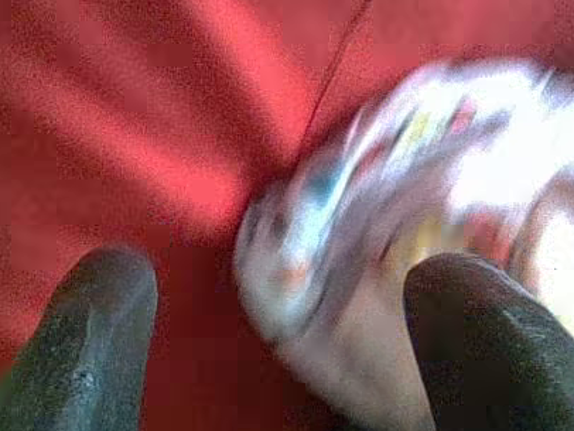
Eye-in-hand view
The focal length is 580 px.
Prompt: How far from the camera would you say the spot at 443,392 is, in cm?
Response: The camera is separated from the spot at 443,392 by 9.1 cm.

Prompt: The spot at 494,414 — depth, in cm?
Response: The range from the camera to the spot at 494,414 is 7.3 cm.

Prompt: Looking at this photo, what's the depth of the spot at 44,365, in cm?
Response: The spot at 44,365 lies at roughly 6.2 cm from the camera.

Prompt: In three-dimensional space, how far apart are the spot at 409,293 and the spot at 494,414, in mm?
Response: The spot at 494,414 lies at a distance from the spot at 409,293 of about 34 mm.

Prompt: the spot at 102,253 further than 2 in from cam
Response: Yes

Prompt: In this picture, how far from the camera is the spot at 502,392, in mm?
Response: Relative to the camera, the spot at 502,392 sits at a depth of 71 mm.

